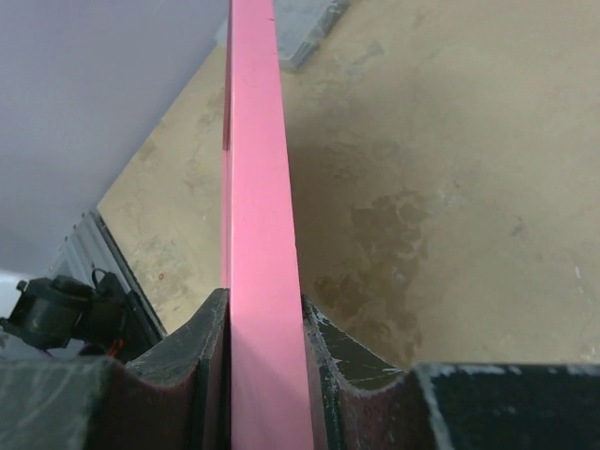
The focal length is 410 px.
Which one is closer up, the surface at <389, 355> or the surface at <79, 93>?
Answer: The surface at <389, 355>
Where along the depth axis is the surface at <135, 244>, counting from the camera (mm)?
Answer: 642 millimetres
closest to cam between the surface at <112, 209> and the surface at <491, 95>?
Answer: The surface at <491, 95>
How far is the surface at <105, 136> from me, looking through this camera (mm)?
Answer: 721 millimetres
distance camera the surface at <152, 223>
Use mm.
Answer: 638 millimetres
